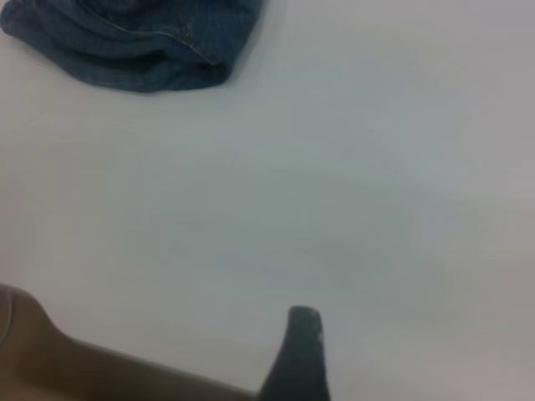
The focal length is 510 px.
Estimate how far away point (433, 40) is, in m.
0.54
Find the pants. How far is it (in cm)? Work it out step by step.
Location: (125, 42)
Opposite edges: (31, 46), (244, 46)
Apparent size = 244 - 31 = 213 px
Physical size ≈ 22.0 cm
Distance = focal length × physical size / apparent size = 510 × 22.0 / 213 = 52.7 cm
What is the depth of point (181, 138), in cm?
48.5
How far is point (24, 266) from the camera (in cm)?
42.7
